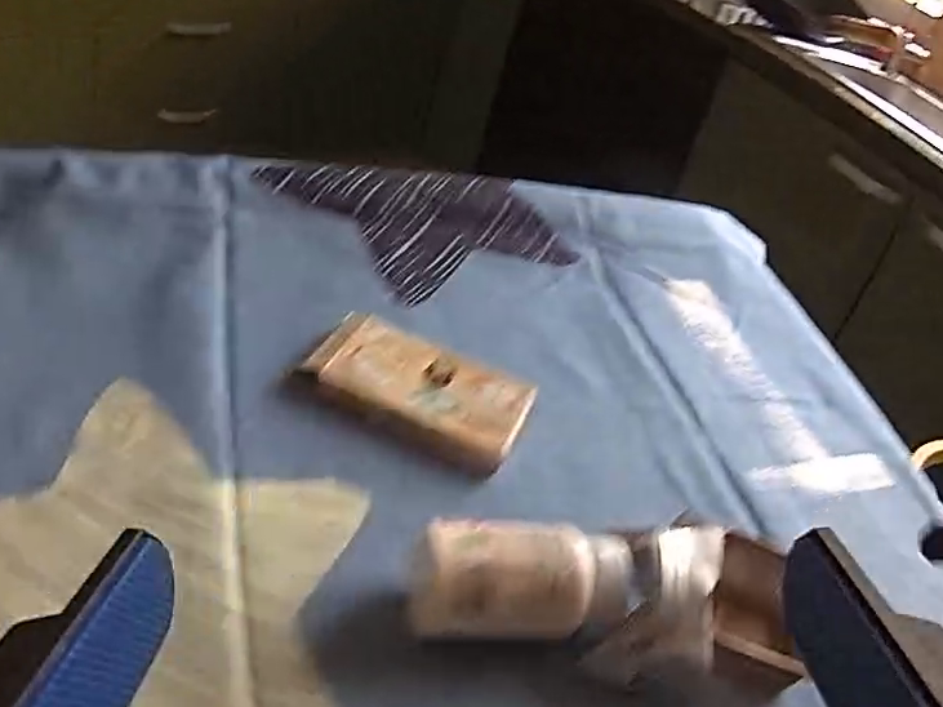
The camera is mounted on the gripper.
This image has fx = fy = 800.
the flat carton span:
0.114m
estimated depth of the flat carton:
0.403m
